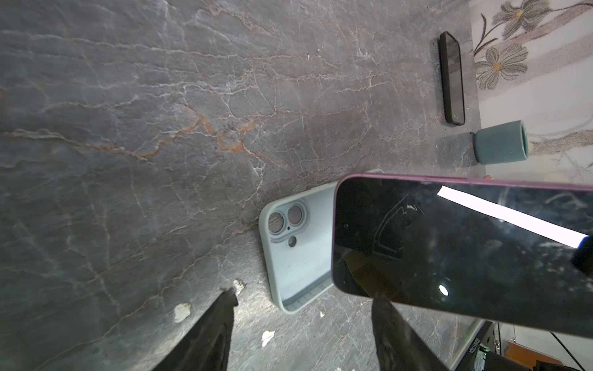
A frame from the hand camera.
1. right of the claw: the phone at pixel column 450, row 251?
yes
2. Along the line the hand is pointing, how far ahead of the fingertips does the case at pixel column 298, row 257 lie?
roughly 2 in
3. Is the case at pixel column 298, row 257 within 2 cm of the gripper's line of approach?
no
